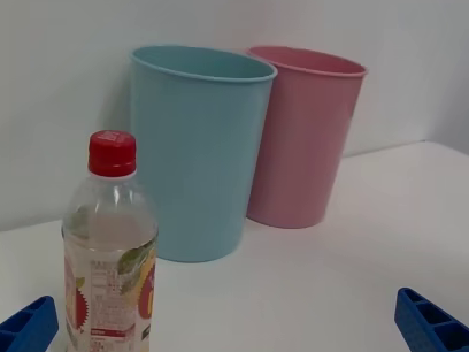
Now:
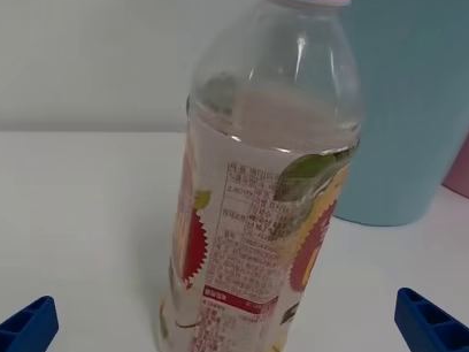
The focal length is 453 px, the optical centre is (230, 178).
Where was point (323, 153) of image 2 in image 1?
[137, 247]
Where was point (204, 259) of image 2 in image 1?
[87, 314]
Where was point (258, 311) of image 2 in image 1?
[124, 335]
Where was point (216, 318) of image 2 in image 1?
[101, 346]
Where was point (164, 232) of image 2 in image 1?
[56, 302]
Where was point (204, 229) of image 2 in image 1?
[84, 297]
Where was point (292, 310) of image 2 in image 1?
[146, 330]
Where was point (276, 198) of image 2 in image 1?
[119, 273]
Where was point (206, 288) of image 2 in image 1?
[92, 330]
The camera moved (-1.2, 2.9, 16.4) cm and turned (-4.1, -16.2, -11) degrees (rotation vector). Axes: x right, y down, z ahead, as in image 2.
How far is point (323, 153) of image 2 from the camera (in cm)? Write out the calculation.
Match in image 1: (137, 247)
Lens distortion: small
Corrected for the turn = (137, 247) rotated by (4.1, 16.2, 11) degrees = (258, 207)
Disparity in x = 258 - 323 = -65 px
Pixels from centre = 258 - 230 = 28 px
Depth = (focal length * move right - pixels from centre * move ahead) / disparity = (453 * (-1.2) - 28 * 16.4) / (-65) = (-543.6 - 459.2) / (-65) = -1002.8 / (-65) = 15.4 cm
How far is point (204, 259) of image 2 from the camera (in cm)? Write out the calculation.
Match in image 1: (87, 314)
Lens distortion: small
Corrected for the turn = (87, 314) rotated by (4.1, 16.2, 11) degrees = (202, 258)
Disparity in x = 202 - 204 = -2 px, too small to triangulate
Depth ≈ 18.3 cm
